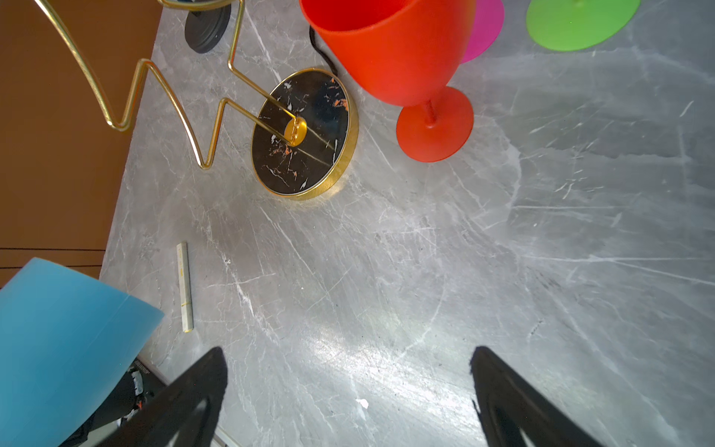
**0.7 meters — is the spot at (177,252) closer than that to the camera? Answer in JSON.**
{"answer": true}

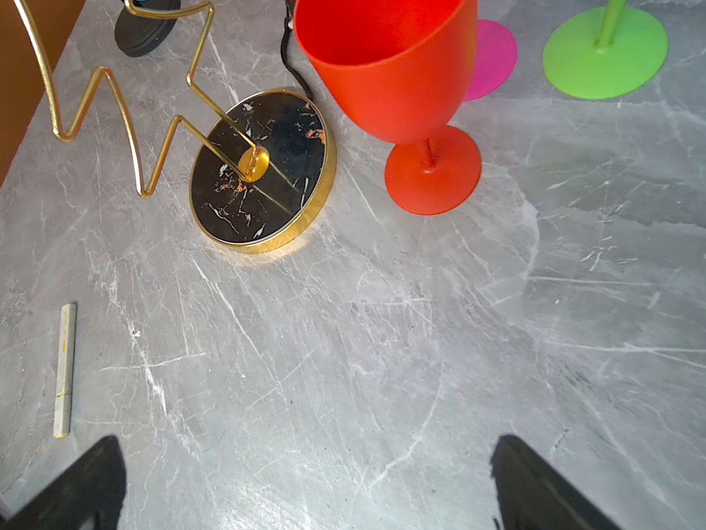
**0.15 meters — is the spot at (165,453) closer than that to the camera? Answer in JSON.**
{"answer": false}

